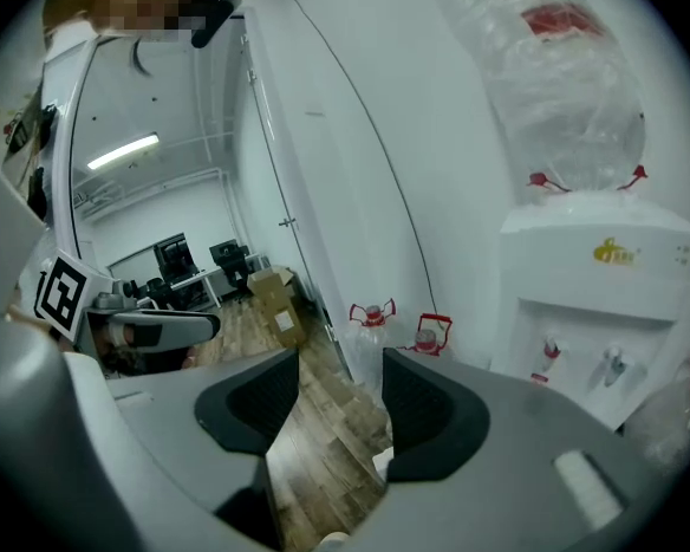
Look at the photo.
Judge whether the surface at <247, 248> lies more than 200 cm away from the camera.
1) No 2) Yes
2) Yes
Looking at this photo, what's the depth of the surface at <221, 265>?
1) 195 cm 2) 287 cm
2) 287 cm
Quick sanity check: the surface at <373, 330> more than 30 cm out from the camera?
1) Yes 2) No
1) Yes
The surface at <394, 292> is how far from the surface at <317, 338>?
1) 98 cm 2) 50 cm 3) 26 cm
1) 98 cm
What's the straight distance from the surface at <373, 330> over to the surface at <247, 248>?
1) 556 cm 2) 385 cm
2) 385 cm
Can you tell if the surface at <394, 292> is closer to the camera than the surface at <317, 338>?
1) Yes 2) No
1) Yes
i need the depth for the surface at <500, 189>
1) 33 cm 2) 55 cm 3) 12 cm 4) 20 cm
1) 33 cm
How far off is the surface at <443, 278> from whoever took this picture?
1) 85 cm 2) 58 cm 3) 40 cm
2) 58 cm
